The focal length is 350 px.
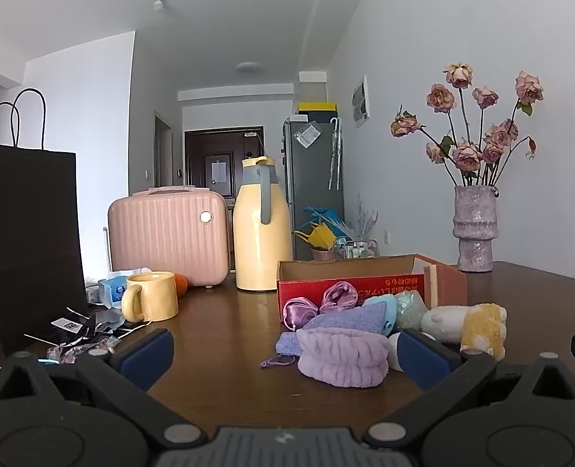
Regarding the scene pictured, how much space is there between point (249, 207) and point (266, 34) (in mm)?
3031

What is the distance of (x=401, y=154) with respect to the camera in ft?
6.387

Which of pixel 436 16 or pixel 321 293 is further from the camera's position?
pixel 436 16

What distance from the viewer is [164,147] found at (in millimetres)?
4233

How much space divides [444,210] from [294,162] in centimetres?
213.5

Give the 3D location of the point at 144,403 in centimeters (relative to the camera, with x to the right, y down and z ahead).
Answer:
(-3.1, 3.7, 6.5)

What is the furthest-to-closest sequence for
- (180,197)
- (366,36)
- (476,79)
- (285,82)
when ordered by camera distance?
1. (285,82)
2. (366,36)
3. (476,79)
4. (180,197)

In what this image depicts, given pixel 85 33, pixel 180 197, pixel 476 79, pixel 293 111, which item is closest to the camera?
pixel 180 197

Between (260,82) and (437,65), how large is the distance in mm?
3561

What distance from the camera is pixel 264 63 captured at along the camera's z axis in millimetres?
3882

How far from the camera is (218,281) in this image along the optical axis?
0.842 m

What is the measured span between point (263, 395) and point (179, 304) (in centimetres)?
41.7

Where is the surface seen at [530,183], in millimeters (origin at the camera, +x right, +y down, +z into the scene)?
(736, -157, 875)

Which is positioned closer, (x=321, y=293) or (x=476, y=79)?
(x=321, y=293)

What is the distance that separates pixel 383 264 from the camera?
80.1 centimetres

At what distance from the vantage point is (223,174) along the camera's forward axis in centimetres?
509.5

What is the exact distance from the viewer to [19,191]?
439 mm

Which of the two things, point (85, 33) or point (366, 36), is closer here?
point (366, 36)

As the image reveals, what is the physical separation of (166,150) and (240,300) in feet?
13.203

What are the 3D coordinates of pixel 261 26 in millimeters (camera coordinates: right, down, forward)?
(-252, -2000, 2972)

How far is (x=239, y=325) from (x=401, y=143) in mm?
1686

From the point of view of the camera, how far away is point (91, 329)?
44.6cm

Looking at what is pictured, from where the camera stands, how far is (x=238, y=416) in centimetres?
29.9
